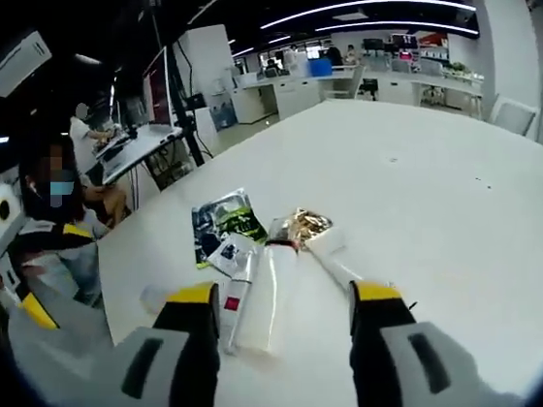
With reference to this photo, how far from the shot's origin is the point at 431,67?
8.310 feet

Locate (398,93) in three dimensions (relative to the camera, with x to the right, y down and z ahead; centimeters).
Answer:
(129.6, -113.0, 157.7)

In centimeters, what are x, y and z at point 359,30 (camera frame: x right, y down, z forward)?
(223.4, -453.1, 350.8)

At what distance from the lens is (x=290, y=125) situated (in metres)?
0.700

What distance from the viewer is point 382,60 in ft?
10.276

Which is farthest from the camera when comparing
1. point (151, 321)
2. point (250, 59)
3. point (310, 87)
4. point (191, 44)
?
point (250, 59)

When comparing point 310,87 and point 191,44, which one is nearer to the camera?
point 310,87

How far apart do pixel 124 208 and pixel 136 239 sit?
135.0 cm

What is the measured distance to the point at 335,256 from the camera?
239 millimetres

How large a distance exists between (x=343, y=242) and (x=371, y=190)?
12.5 cm

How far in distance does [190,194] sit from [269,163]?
0.205 m

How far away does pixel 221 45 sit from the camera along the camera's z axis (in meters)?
3.518

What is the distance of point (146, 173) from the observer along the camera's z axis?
5.150ft

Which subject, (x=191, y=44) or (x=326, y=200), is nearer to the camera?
(x=326, y=200)

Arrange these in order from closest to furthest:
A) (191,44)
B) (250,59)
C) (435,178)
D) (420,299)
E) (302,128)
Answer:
(420,299), (435,178), (302,128), (191,44), (250,59)

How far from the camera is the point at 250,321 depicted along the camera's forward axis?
16.3 cm

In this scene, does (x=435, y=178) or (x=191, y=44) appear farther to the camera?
(x=191, y=44)

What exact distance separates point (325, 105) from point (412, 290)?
0.908 meters

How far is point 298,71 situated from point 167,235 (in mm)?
2834

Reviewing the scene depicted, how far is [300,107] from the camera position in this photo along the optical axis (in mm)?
2554

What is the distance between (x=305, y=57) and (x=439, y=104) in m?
3.012

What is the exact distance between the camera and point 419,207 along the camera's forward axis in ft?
0.840

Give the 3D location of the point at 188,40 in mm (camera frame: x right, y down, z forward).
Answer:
(-1872, -3473, 3066)
